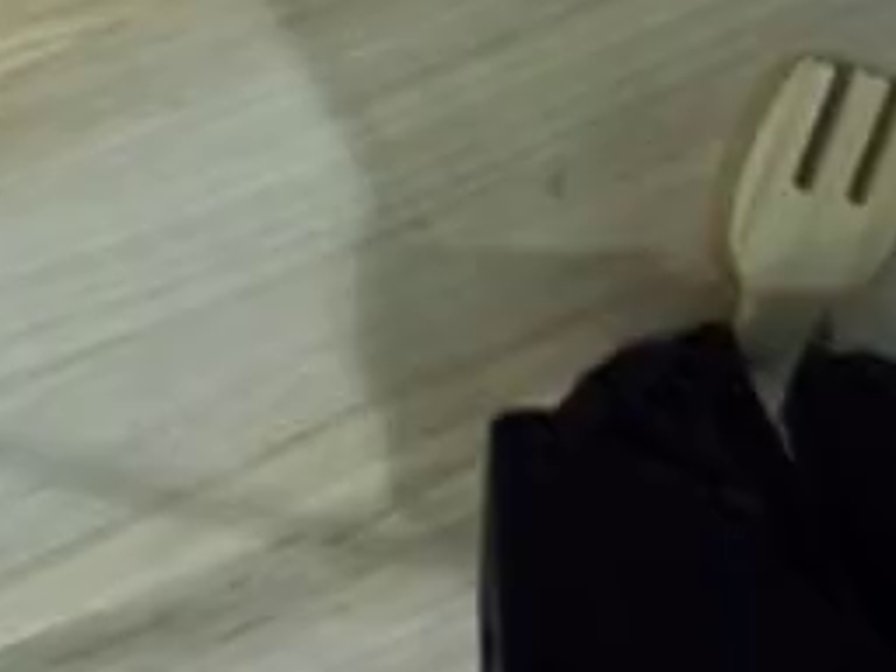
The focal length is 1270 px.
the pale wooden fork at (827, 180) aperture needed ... 2.5cm
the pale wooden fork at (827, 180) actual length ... 4.5cm
